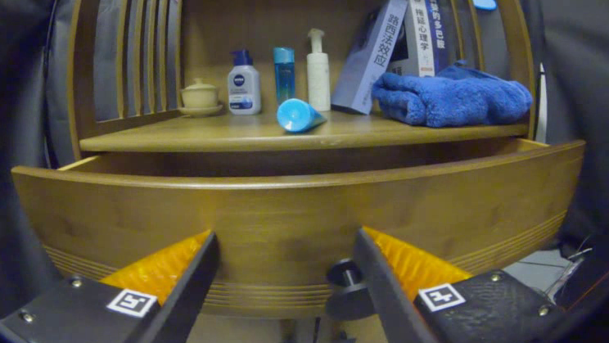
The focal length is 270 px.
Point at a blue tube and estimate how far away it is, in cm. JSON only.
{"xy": [298, 115], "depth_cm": 24.2}
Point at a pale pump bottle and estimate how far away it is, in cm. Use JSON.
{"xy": [318, 72], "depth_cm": 50.3}
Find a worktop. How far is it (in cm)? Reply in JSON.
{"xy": [249, 138], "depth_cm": 23.5}
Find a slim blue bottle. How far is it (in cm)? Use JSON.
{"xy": [284, 72], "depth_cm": 49.4}
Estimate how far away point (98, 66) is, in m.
0.517
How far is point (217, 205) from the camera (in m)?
0.160
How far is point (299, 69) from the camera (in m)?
0.563
